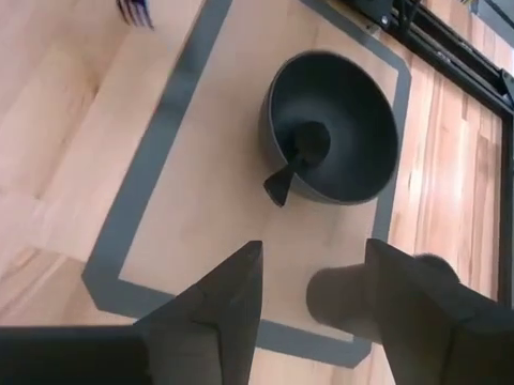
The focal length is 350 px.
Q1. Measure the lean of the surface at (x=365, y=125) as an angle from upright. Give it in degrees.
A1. 24 deg

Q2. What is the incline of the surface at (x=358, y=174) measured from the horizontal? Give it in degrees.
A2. 63 deg

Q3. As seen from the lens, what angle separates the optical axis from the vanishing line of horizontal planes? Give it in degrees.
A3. 63 deg

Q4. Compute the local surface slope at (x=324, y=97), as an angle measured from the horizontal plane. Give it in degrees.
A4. 57 deg

